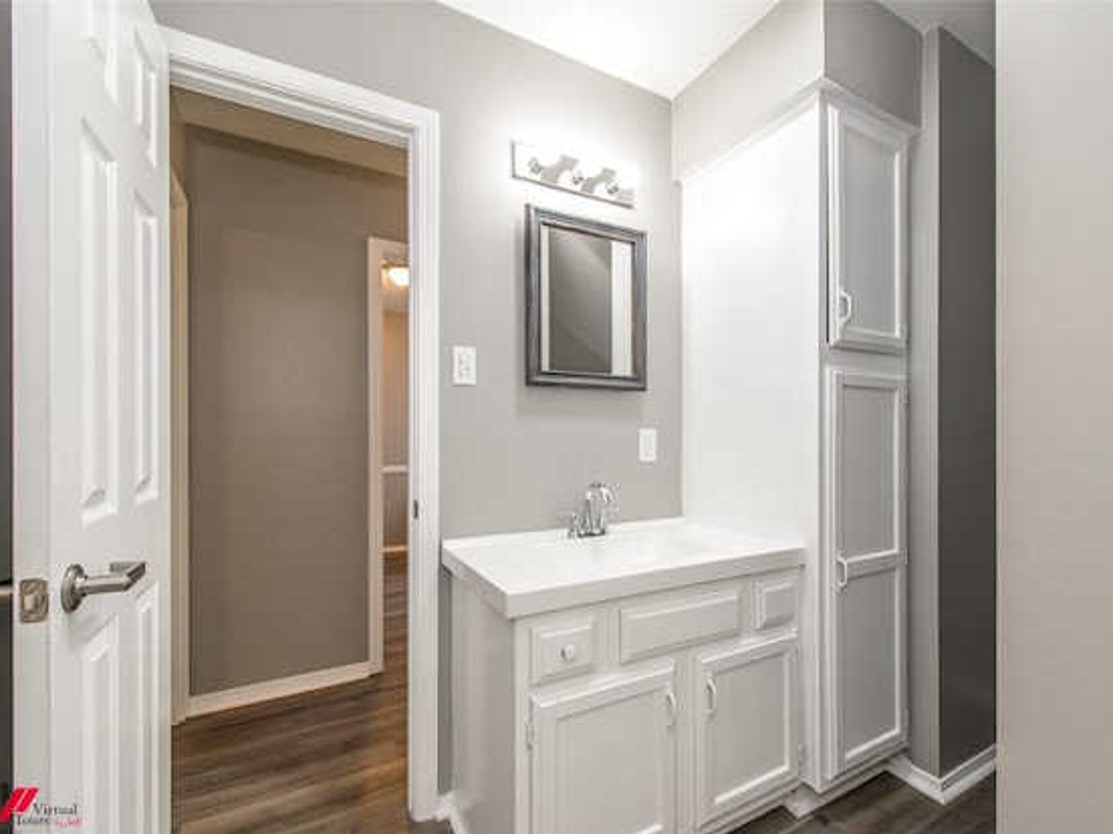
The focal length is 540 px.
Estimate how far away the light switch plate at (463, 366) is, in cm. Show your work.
Edge pixels: (464, 346), (464, 386)
Actual size ≈ 12.9 cm
Size in the image = 386 - 346 = 40 px
Distance from the camera = focal length * actual size / size in the image = 540 * 12.9 / 40 = 174.2 cm
